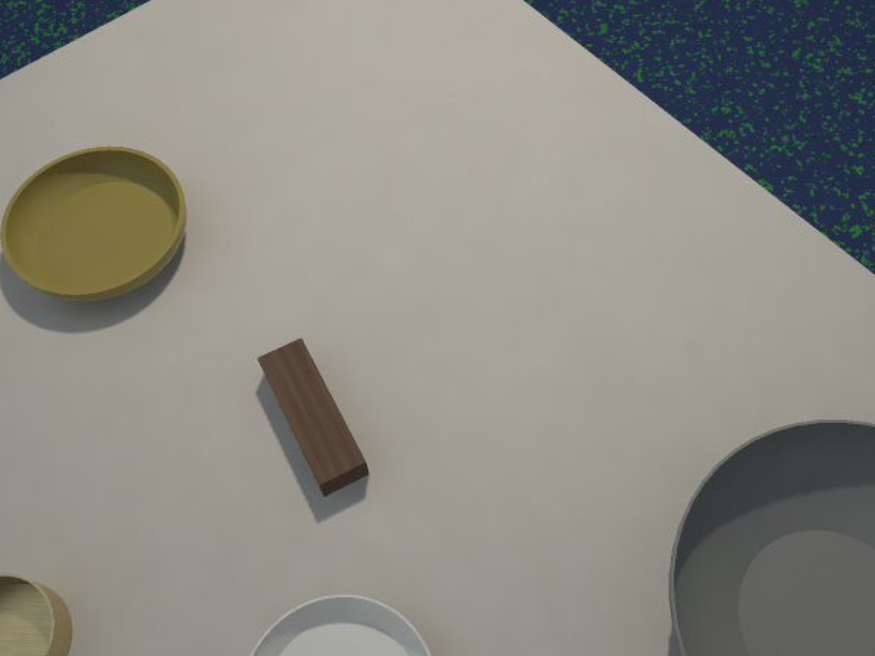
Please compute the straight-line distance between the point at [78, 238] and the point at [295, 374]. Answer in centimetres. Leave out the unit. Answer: 16.1
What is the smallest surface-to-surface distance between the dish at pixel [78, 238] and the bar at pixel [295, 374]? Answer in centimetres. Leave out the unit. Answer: 8.0
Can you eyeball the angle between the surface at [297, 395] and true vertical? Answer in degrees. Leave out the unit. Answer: 90
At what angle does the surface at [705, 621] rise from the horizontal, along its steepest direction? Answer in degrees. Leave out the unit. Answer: 35
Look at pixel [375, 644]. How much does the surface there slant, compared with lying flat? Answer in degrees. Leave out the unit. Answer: 0
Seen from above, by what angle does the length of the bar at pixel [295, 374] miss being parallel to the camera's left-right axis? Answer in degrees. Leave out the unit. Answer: 62
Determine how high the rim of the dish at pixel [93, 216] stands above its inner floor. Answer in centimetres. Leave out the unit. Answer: 1.7
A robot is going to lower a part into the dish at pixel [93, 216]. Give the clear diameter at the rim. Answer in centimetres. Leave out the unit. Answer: 9.3
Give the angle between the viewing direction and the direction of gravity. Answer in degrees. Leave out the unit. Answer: 29
